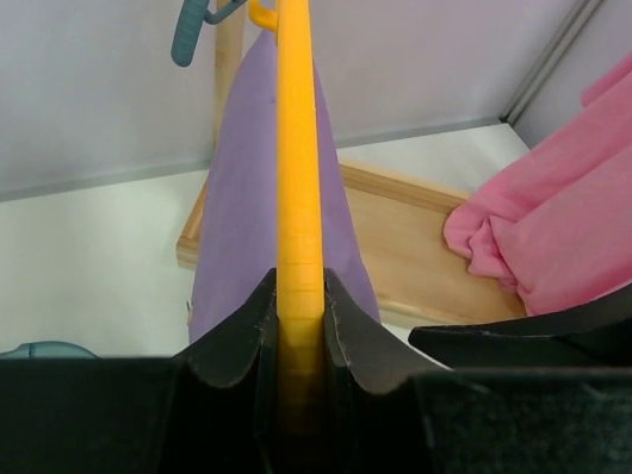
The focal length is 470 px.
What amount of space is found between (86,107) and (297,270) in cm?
60.9

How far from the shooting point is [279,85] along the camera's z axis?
124 millimetres

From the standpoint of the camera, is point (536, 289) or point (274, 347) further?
point (536, 289)

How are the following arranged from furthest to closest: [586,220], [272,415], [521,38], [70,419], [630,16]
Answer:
[521,38]
[630,16]
[586,220]
[272,415]
[70,419]

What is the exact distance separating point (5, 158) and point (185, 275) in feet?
0.971

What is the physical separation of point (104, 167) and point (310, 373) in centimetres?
69.4

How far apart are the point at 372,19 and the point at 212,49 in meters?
0.237

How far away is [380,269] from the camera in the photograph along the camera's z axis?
696 mm

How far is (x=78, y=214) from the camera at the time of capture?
0.652 m

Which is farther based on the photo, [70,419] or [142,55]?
[142,55]

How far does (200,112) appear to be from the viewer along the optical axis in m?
0.684

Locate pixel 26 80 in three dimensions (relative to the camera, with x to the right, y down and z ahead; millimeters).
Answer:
(-349, -189, 538)

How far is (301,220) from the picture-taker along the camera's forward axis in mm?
107

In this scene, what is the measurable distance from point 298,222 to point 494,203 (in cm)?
70.0

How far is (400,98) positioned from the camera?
2.724ft

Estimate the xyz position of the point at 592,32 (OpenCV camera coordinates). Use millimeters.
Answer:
(481, -357, 808)

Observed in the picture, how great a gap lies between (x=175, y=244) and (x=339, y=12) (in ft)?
1.305

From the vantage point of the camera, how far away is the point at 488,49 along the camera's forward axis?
2.670 feet

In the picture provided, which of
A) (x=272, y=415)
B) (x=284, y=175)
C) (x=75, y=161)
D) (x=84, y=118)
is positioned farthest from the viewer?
(x=75, y=161)

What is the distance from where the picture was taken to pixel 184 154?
73.5 cm

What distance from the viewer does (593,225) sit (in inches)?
21.92

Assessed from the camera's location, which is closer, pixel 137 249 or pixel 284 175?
pixel 284 175

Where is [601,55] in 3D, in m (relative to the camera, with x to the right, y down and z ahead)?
(0.492, -0.314, 0.801)
